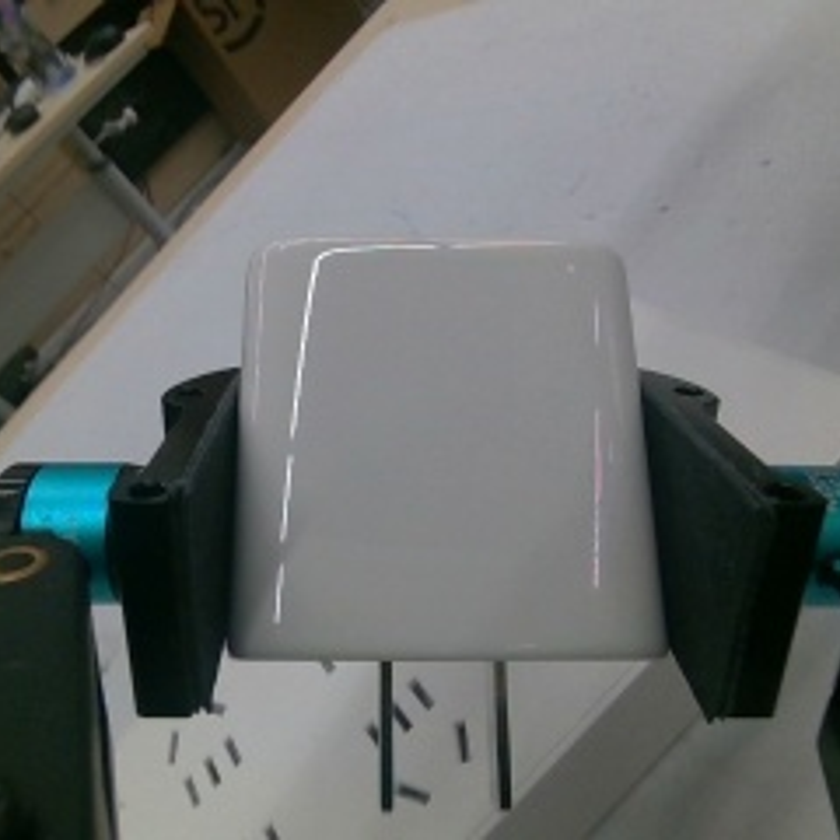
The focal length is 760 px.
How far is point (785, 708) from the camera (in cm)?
14.7
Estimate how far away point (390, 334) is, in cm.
8.0
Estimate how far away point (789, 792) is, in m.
0.139
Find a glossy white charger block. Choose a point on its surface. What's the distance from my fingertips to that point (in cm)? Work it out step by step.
Where the fingertips would meet: pixel (429, 470), depth ~ 11.4 cm
Glossy white charger block: pixel (442, 516), depth ~ 7.4 cm
Ahead = object depth - fingertip depth = 7.4 - 11.4 = -4.0 cm
Right of the fingertips ~ -0.2 cm
Down from the fingertips ~ 0.2 cm
Total distance = sqrt(ahead**2 + right**2 + down**2) = sqrt((-4.0)**2 + (-0.2)**2 + 0.2**2) = 4.0 cm
